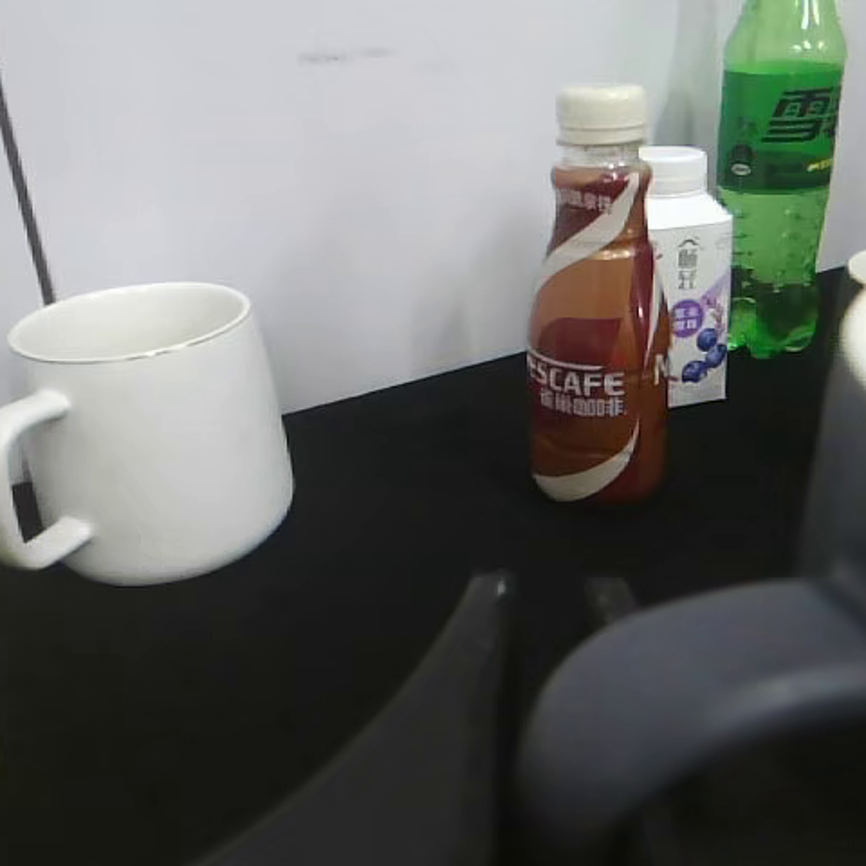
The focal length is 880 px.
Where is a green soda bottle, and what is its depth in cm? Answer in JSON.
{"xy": [785, 58], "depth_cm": 43.6}
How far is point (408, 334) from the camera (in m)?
0.465
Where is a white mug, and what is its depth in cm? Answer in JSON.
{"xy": [148, 424], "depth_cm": 30.1}
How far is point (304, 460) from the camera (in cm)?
39.9
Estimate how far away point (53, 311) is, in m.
0.335
